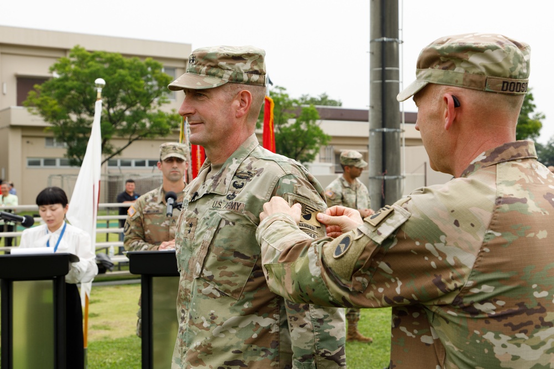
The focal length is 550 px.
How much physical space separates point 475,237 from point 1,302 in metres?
3.94

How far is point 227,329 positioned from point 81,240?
3.38 meters

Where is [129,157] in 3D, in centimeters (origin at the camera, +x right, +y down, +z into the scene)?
(-1043, -188, 3916)

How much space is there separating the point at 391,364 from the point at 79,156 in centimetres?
3250

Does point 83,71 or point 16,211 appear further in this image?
point 83,71

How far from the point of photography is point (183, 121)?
7680 millimetres

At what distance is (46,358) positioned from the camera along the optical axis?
4.27 meters

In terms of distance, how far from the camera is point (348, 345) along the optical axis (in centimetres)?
665

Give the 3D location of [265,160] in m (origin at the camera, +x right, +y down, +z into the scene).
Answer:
(-0.05, -0.11, 2.55)

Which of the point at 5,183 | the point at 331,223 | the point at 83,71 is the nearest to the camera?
the point at 331,223

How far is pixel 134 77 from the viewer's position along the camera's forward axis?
31.3 metres

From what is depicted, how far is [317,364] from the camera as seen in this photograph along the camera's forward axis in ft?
7.37

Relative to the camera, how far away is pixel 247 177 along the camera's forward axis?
250 cm

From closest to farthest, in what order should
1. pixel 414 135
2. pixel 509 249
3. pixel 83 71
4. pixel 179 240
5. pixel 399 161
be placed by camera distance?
1. pixel 509 249
2. pixel 179 240
3. pixel 399 161
4. pixel 83 71
5. pixel 414 135

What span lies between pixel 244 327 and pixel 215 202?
57 centimetres

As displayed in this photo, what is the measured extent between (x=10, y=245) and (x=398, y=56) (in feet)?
28.5

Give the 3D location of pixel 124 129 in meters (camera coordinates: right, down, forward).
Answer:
(-8.80, -3.17, 32.06)

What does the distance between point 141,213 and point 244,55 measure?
3280 millimetres

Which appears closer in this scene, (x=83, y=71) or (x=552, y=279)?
(x=552, y=279)

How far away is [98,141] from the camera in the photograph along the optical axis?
21.5ft

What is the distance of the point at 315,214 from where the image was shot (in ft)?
7.23

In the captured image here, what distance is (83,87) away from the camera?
99.2ft
